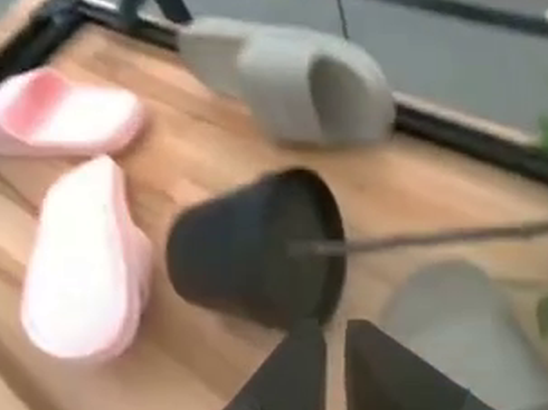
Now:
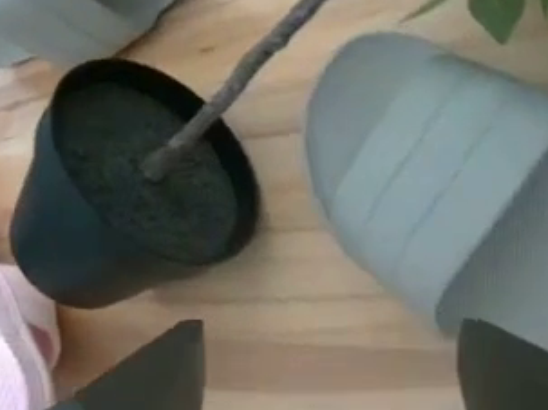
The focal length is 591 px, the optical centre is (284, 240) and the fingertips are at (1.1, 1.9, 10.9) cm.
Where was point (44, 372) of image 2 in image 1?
[134, 326]
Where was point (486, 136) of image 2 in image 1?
[504, 379]
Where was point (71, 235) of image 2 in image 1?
[229, 261]
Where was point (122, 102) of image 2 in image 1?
[302, 197]
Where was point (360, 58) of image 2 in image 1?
[459, 275]
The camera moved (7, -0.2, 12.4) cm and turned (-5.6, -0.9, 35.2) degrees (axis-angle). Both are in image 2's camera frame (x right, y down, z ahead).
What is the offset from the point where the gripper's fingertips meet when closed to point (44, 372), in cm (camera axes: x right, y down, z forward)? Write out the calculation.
In image 1: (134, 326)
Lens distortion: small
Without the rotation = (134, 326) rotated by (5.6, 0.9, -35.2) degrees = (204, 337)
Disparity in x = 204 - 44 = 160 px
Pixels from centre = 204 - 284 = -80 px
Depth = (focal length * move right - pixels from centre * move ahead) / disparity = (591 * 7 - (-80) * 12.4) / 160 = (4137 - (-992)) / 160 = 5129 / 160 = 32.1 cm
Right of the camera = (x - centre x) * depth / focal length = (44 - 284) * 32.1 / 591 = -13.0 cm
Down from the camera = (y - centre y) * depth / focal length = (372 - 240) * 32.1 / 591 = 7.2 cm
Offset = (right, down, depth) - fingertips = (-13.0, 7.2, 32.1) - (1.1, 1.9, 10.9) = (-14.1, 5.3, 21.2) cm
Between the fingers? no
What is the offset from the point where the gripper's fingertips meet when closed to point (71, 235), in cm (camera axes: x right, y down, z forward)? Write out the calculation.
In image 1: (229, 261)
Lens distortion: small
Without the rotation = (229, 261) rotated by (5.6, 0.9, -35.2) degrees = (243, 232)
Disparity in x = 243 - 71 = 172 px
Pixels from centre = 243 - 284 = -41 px
Depth = (focal length * move right - pixels from centre * move ahead) / disparity = (591 * 7 - (-41) * 12.4) / 172 = (4137 - (-508.4)) / 172 = 4645.4 / 172 = 27.0 cm
Right of the camera = (x - centre x) * depth / focal length = (71 - 284) * 27.0 / 591 = -9.7 cm
Down from the camera = (y - centre y) * depth / focal length = (235 - 240) * 27.0 / 591 = -0.2 cm
Offset = (right, down, depth) - fingertips = (-9.7, -0.2, 27.0) - (1.1, 1.9, 10.9) = (-10.8, -2.1, 16.1) cm
Between the fingers? no
